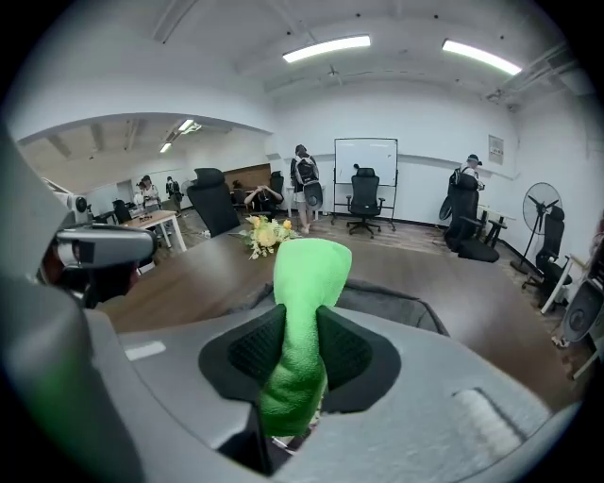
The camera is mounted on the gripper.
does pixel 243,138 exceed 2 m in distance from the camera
Yep.
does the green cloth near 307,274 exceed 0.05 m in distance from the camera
Yep.
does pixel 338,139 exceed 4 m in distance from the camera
Nope.
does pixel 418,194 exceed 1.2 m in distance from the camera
Yep.
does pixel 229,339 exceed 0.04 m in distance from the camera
Yep.
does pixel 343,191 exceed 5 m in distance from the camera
Nope.
